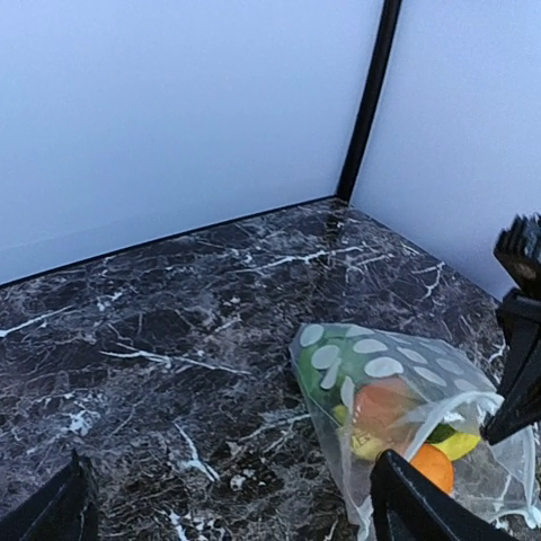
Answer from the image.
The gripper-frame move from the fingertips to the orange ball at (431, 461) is 6 in right, 6 in down and 4 in forward.
